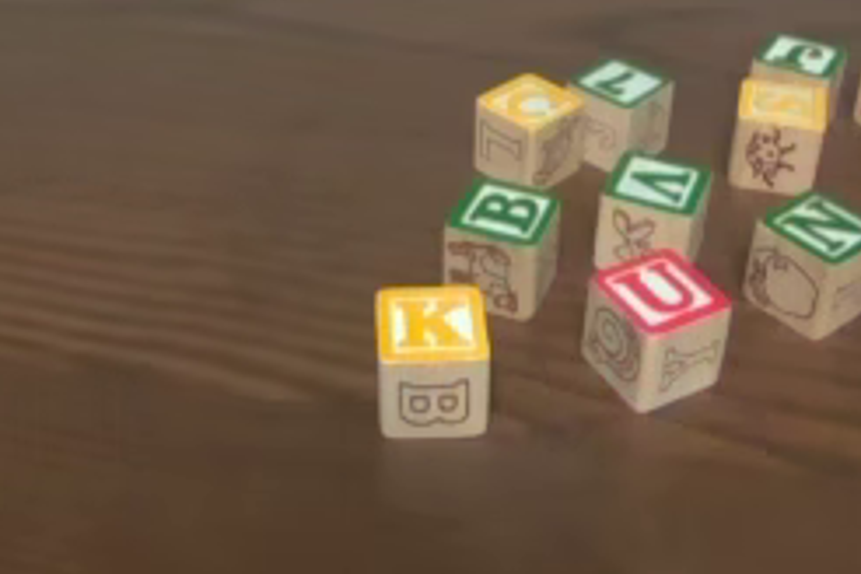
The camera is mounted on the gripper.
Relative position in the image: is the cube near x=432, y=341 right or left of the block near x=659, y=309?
Left.
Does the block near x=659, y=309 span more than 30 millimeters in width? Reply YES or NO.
YES.
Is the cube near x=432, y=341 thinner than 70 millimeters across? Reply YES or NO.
YES.
